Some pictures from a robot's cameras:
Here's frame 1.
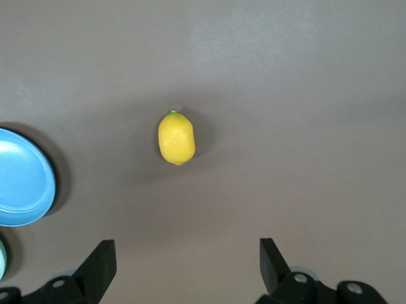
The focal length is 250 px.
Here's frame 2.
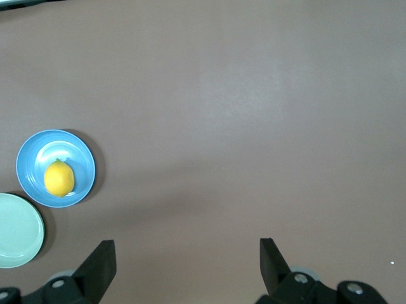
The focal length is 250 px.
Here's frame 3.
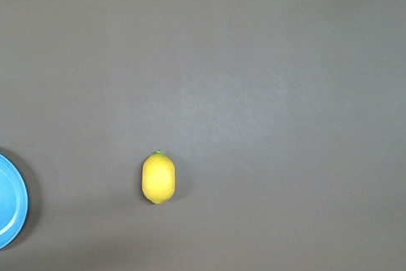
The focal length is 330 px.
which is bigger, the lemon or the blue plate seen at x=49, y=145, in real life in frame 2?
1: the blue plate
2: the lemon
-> 1
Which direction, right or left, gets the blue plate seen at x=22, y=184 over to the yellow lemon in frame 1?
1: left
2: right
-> 2
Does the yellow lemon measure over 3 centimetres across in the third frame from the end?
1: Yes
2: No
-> 1
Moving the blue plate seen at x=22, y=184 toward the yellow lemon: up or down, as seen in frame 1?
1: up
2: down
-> 1
